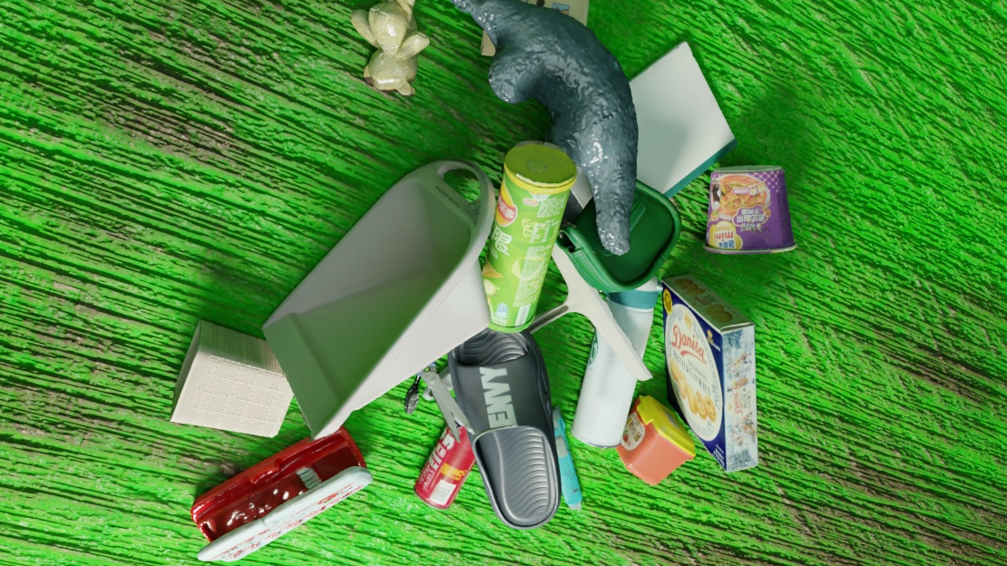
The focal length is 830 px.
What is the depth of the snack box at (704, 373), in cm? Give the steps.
Edge pixels: (718, 295), (723, 468)
Actual size across the view ≈ 20.9 cm
Size in pixels = √((723 − 718)² + (468 − 295)²) = 173 px
Depth = focal length × actual size / size in pixels = 830 × 20.9 / 173 = 100.3 cm
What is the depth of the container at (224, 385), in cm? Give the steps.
Edge pixels: (180, 369), (290, 404)
Actual size across the view ≈ 12.4 cm
Size in pixels = √((290 − 180)² + (404 − 369)²) = 115 px
Depth = focal length × actual size / size in pixels = 830 × 12.4 / 115 = 89.5 cm
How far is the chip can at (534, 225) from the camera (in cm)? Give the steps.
Edge pixels: (544, 143), (507, 332)
Actual size across the view ≈ 20.2 cm
Size in pixels = √((544 − 507)² + (332 − 143)²) = 193 px
Depth = focal length × actual size / size in pixels = 830 × 20.2 / 193 = 86.9 cm
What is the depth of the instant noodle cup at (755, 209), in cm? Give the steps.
Edge pixels: (704, 245), (795, 245)
Actual size across the view ≈ 10.9 cm
Size in pixels = 795 − 704 = 91 px
Depth = focal length × actual size / size in pixels = 830 × 10.9 / 91 = 99.4 cm
